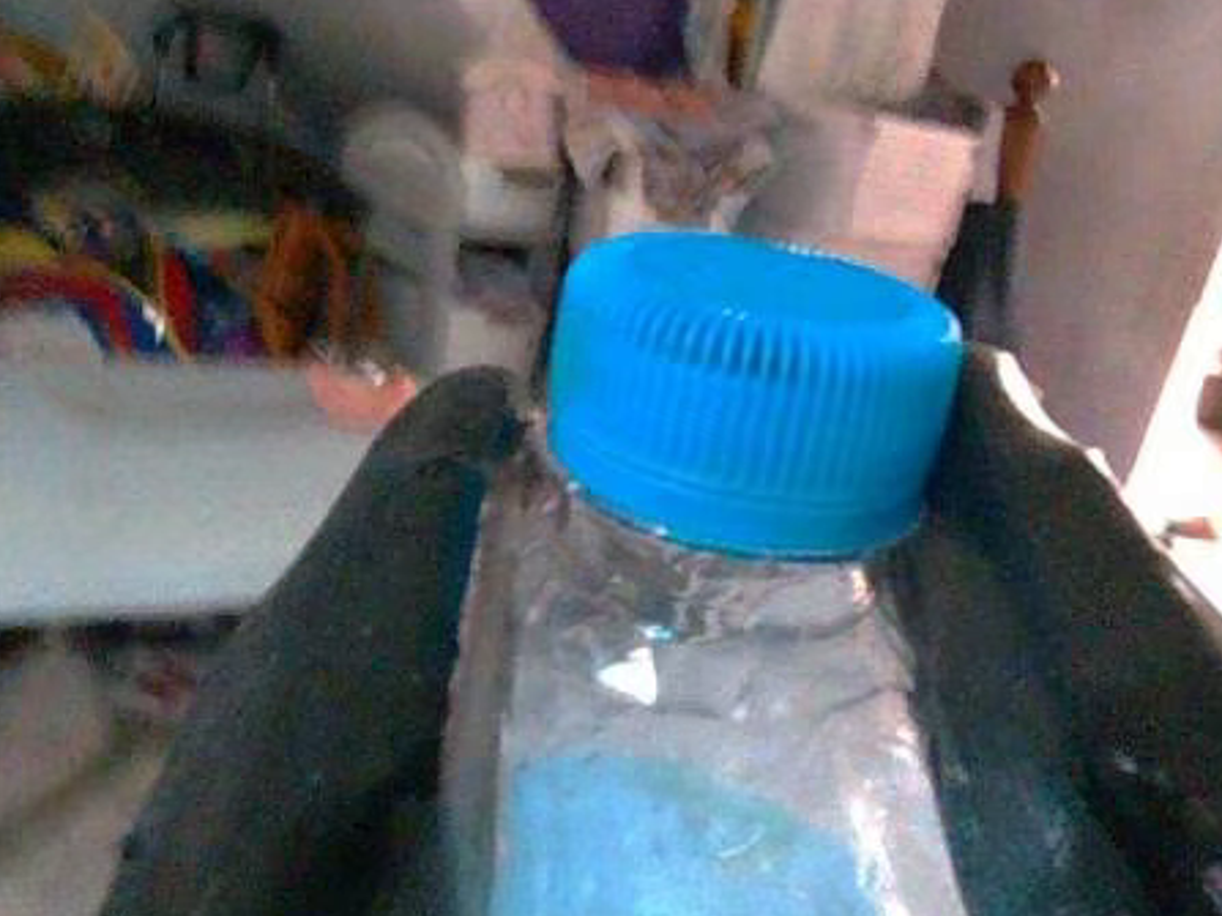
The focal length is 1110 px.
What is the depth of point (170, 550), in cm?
94.5
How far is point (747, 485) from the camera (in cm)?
7.5
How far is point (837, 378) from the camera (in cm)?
7.2
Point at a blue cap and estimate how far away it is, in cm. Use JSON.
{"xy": [755, 395], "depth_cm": 7.2}
